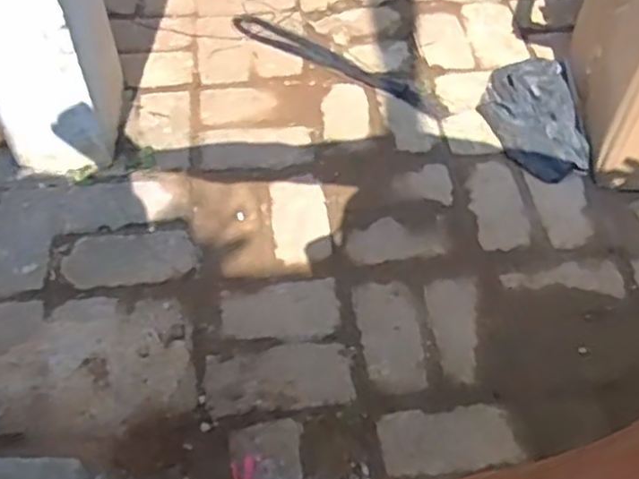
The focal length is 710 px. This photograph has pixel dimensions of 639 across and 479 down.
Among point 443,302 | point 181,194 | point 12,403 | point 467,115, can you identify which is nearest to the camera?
point 12,403

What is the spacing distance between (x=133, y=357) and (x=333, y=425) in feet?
0.98

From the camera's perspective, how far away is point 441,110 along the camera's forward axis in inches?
51.84

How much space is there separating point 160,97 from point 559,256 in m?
0.76

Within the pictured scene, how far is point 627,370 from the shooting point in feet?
3.25

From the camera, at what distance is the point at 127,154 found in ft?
4.06

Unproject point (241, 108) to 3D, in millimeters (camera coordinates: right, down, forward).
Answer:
(-144, -242, 1309)

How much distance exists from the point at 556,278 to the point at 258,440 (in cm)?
51.4

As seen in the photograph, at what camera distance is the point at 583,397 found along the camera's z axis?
973mm

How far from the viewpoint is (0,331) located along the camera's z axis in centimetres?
103.0

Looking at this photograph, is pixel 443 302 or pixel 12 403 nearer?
pixel 12 403

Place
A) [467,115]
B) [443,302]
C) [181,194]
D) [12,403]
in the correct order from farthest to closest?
[467,115]
[181,194]
[443,302]
[12,403]

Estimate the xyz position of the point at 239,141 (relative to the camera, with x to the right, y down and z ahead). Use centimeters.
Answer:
(-14.3, -17.6, 127.0)

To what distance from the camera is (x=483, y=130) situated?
1279 millimetres

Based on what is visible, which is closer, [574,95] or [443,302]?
[443,302]

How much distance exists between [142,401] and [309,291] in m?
0.29

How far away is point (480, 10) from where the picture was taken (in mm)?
1508

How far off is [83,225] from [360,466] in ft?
1.91

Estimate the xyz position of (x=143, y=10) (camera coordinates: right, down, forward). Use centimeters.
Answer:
(-37.5, -49.0, 150.7)

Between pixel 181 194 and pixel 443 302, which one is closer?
pixel 443 302

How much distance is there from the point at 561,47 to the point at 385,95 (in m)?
0.38

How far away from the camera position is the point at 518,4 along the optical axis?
1.52 meters

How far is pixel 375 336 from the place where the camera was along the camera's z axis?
3.356 feet
